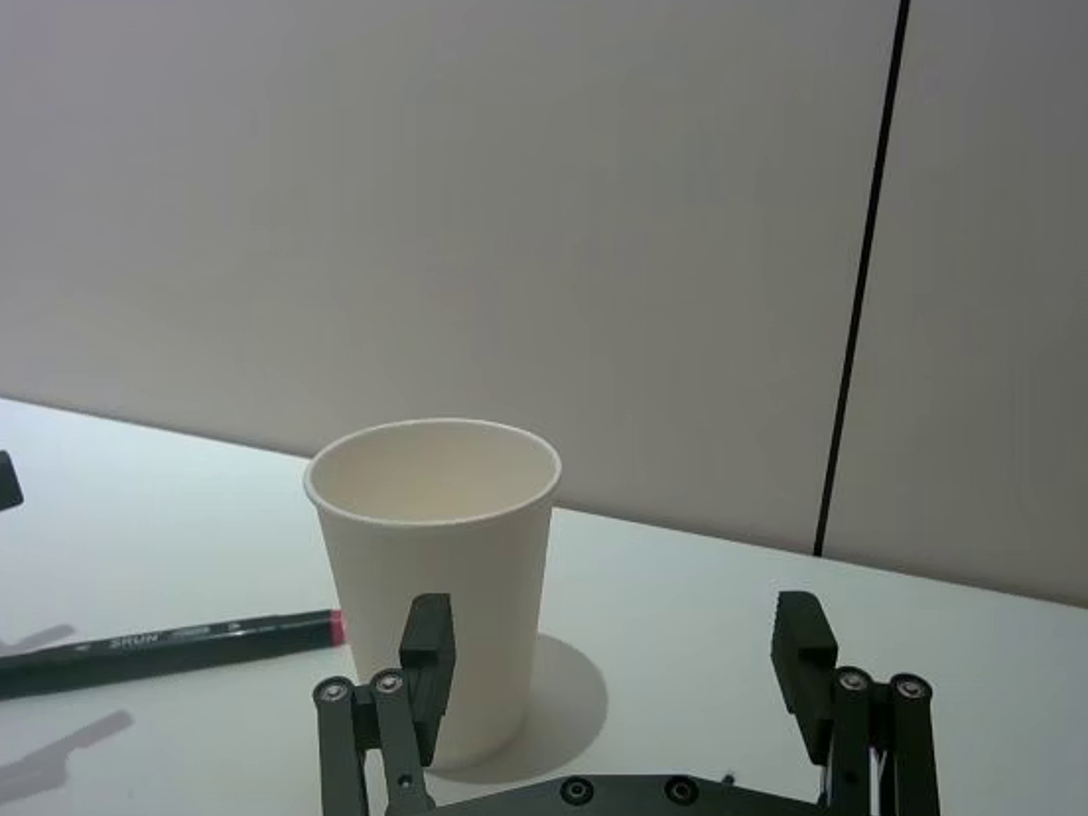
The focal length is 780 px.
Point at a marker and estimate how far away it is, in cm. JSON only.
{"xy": [150, 647], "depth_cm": 32.9}
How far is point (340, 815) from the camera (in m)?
0.13
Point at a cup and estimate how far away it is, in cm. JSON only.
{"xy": [436, 568], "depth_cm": 24.1}
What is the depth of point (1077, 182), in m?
0.33
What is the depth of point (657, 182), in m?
0.39
